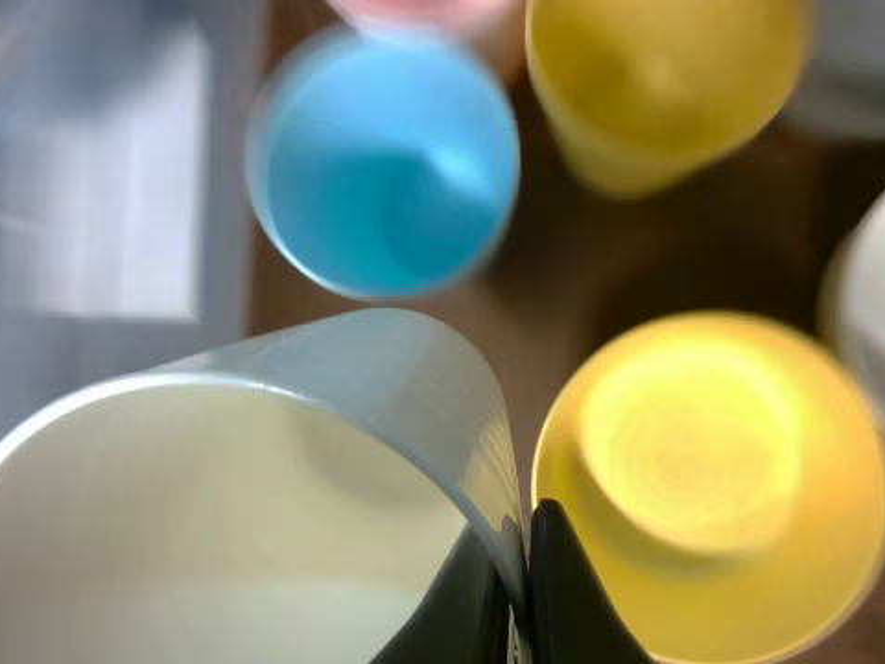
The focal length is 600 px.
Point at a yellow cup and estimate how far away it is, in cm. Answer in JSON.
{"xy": [716, 467], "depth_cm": 24.3}
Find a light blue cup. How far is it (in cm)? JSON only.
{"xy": [384, 130], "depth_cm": 21.5}
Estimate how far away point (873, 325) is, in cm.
23.9
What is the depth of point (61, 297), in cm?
25.8
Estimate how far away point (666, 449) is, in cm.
24.4
